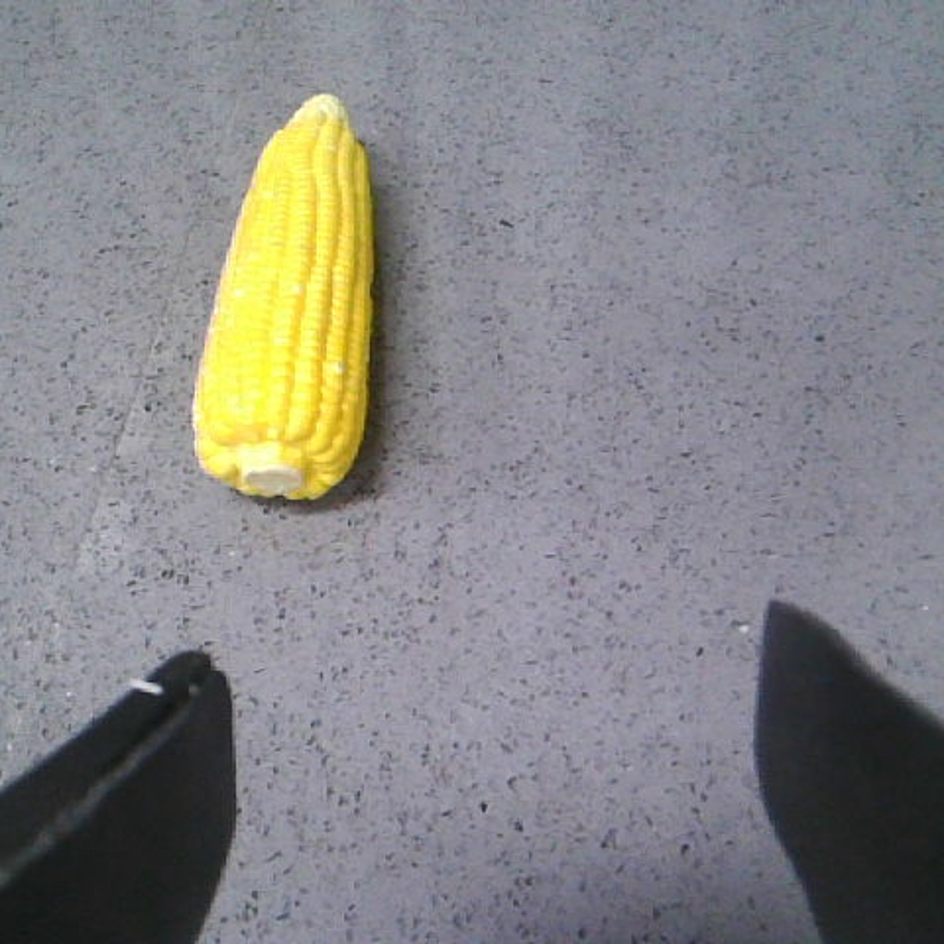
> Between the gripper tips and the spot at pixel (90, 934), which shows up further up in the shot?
the gripper tips
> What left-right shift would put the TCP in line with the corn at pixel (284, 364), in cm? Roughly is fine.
left: 6 cm
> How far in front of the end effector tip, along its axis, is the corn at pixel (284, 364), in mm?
175 mm
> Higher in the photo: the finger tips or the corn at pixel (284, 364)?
the corn at pixel (284, 364)
